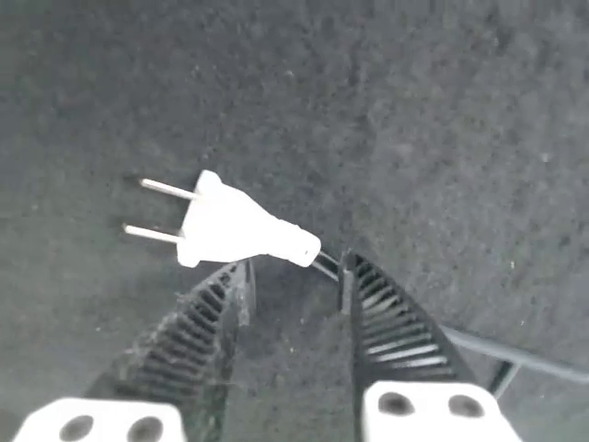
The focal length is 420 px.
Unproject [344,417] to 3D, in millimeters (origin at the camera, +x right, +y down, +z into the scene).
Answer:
(21, 78, 161)

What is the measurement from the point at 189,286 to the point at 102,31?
7.0 cm

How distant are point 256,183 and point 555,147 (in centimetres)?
9.2

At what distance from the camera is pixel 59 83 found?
0.10m

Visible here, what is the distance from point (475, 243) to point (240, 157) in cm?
8.2

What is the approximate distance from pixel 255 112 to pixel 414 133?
0.148 feet

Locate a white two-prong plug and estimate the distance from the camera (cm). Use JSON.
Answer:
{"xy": [230, 230], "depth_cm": 11.9}

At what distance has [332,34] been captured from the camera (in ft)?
0.34

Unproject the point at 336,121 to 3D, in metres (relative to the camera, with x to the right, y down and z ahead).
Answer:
(0.013, -0.025, 0.112)

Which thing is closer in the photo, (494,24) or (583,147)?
(494,24)

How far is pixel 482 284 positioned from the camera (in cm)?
14.5

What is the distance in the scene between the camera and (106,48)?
9.5 centimetres

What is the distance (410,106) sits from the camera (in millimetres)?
114

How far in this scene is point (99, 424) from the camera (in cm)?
7.0

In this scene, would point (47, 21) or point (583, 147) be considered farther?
point (583, 147)

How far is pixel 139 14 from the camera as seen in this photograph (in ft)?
0.30

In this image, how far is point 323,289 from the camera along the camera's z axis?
0.13 metres

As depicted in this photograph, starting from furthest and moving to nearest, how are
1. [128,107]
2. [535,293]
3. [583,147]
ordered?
[535,293], [583,147], [128,107]
